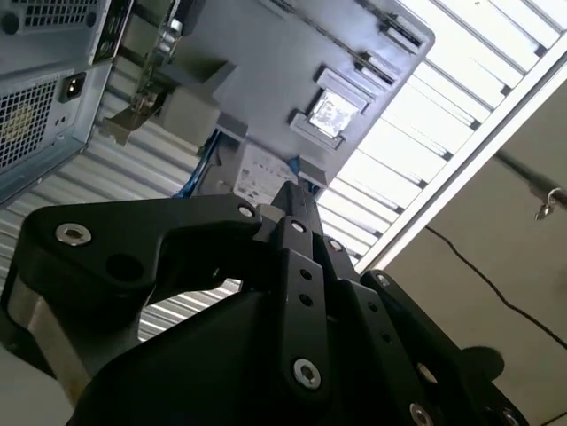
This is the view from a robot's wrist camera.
### From the camera's point of view, is the point at (415, 72) or the point at (30, 200) farther away?
the point at (30, 200)

### Depth-wise, which is further back, the point at (479, 411) or the point at (485, 223)?
the point at (485, 223)

### When you look at this photo, can you tell me which of the two, the point at (222, 50) or the point at (437, 308), is positioned farther away from the camera that took it?
the point at (437, 308)

### What's the distance from my viewpoint to the point at (27, 268) (centimeters)?
approximately 6.6 cm

### The point at (30, 200) from the point at (415, 72), distance (centimeters)?
approximately 44.4 cm

### How far are the point at (437, 308) and the point at (485, 223) from each other (centimeters)?
approximately 48.1 cm

